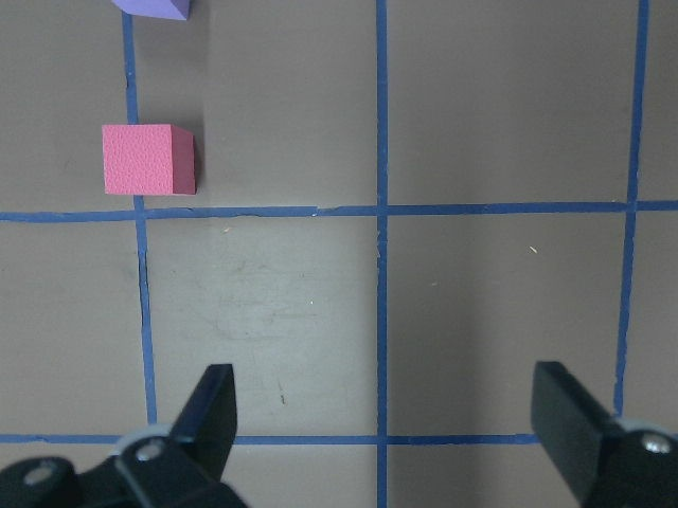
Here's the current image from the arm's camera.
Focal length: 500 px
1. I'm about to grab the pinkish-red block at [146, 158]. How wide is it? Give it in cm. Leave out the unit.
7.7
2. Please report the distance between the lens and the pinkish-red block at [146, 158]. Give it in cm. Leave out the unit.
42.6
